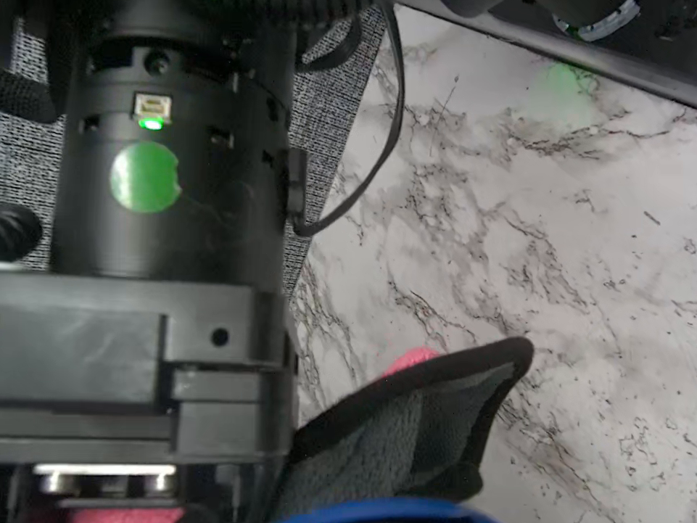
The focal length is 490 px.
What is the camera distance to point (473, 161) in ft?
1.267

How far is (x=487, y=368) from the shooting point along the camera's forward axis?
148 mm

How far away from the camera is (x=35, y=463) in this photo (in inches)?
3.70

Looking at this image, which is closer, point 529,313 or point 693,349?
point 693,349

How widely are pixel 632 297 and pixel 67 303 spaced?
0.943 ft

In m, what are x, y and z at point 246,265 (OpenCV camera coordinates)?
(-0.024, 0.001, 0.118)

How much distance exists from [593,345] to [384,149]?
25.9cm

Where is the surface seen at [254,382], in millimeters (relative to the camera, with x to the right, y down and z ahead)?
(-16, 21, 86)

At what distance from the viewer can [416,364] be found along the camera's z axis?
139 millimetres

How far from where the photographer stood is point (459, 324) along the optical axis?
379 mm

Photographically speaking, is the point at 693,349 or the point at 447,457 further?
the point at 693,349

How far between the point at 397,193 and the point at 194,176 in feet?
1.174

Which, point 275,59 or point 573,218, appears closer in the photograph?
point 275,59

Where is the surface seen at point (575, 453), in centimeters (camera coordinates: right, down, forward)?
(14.3, 11.3, 29.0)

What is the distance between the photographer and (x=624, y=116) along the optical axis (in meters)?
0.294

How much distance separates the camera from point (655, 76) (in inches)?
11.12

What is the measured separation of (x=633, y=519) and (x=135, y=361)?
0.957 feet

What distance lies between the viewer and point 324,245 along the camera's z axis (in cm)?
54.7

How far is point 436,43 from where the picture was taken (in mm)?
435

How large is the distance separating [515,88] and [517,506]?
0.918 feet

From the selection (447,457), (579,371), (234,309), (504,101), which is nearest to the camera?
(234,309)

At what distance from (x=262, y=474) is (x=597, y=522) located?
260 mm

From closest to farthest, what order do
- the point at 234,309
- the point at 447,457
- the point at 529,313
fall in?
the point at 234,309 < the point at 447,457 < the point at 529,313
